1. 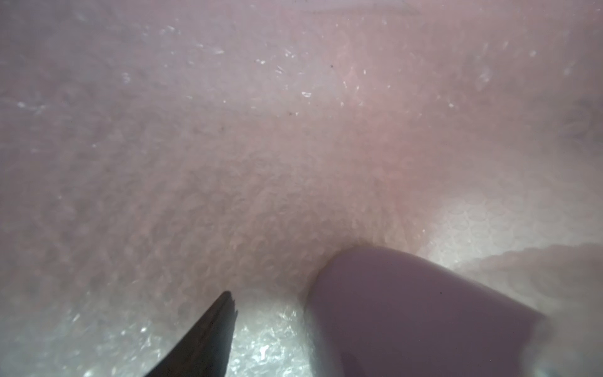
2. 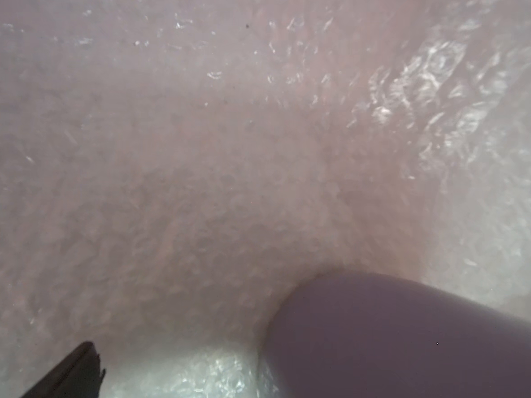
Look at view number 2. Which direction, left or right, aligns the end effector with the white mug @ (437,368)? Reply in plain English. Right, that's it.
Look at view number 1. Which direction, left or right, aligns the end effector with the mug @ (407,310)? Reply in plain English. The mug @ (407,310)? right.
